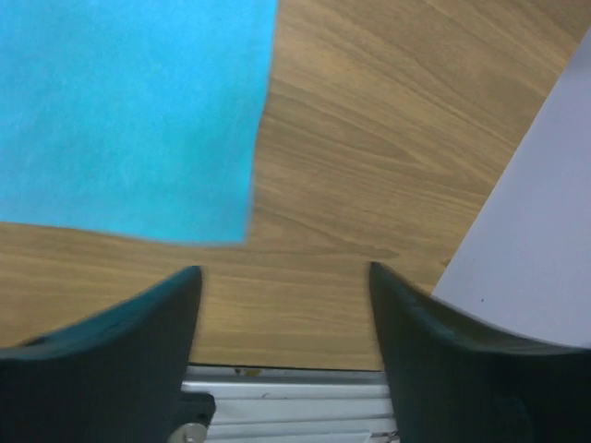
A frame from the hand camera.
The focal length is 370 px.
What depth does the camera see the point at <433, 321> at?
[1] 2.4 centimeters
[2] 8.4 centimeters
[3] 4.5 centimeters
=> [2]
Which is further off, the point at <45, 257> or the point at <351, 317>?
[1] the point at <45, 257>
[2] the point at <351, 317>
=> [2]
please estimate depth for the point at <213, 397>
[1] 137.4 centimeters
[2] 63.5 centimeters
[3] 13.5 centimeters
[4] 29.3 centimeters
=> [4]
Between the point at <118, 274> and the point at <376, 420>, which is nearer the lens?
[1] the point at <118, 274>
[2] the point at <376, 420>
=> [1]
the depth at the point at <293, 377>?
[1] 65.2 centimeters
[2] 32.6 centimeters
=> [2]
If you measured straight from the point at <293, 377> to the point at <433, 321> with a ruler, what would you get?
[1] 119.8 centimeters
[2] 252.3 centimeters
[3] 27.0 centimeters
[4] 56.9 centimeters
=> [3]
